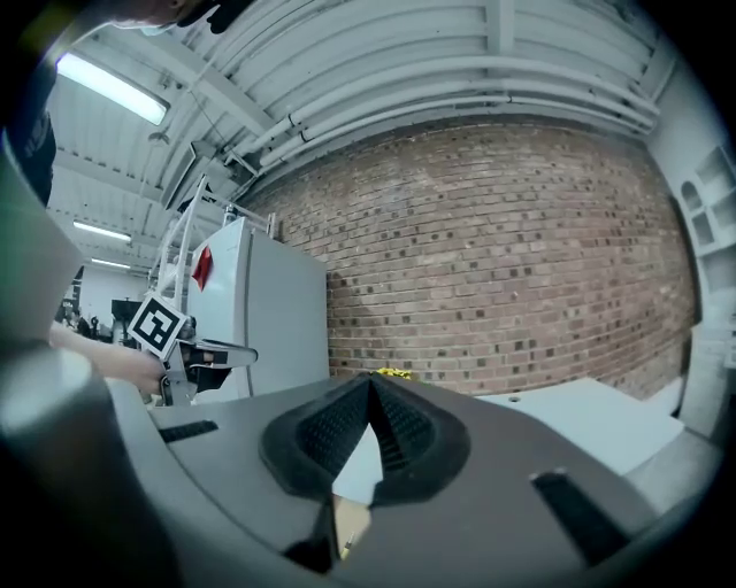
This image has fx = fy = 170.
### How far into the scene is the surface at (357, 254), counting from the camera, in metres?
0.984

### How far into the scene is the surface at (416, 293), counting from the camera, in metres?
0.845

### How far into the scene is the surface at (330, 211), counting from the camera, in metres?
1.091

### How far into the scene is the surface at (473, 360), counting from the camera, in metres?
0.716

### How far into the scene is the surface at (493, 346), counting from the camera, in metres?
0.690

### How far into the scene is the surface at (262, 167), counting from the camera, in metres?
1.171

